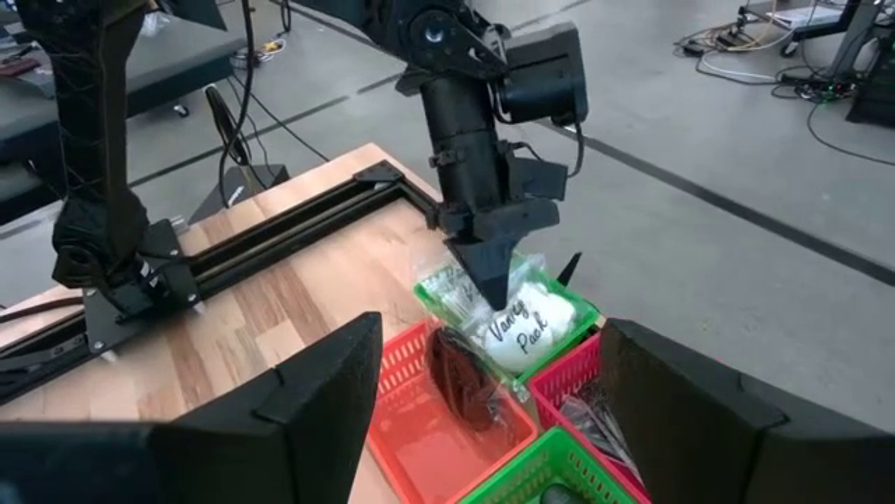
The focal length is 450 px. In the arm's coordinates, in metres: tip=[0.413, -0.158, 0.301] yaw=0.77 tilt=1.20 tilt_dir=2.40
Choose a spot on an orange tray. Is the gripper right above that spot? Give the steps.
Orange tray: at (439, 457)
Spot straight below the gripper: below the image
Gap right in the image ≈ -0.059 m
Gap up in the image ≈ 0.107 m
Image right, in the arm's axes = (cos(yaw), sin(yaw)) = (cos(0.77), sin(0.77)) = (0.718, 0.696)
Image up, in the arm's axes = (-sin(yaw), cos(yaw)) = (-0.696, 0.718)
Move = gap right * image right + gap up * image up = -0.059 * (0.718, 0.696) + 0.107 * (-0.696, 0.718) = (-0.117, 0.036) m
Target = tip + move = (0.413, -0.158) + (-0.117, 0.036) = (0.296, -0.122) m
Distance to move = sqrt((-0.117)^2 + 0.036^2) = 0.122 m
Lined up (within 0.02 m)? 0.122 >= 0.02, so no
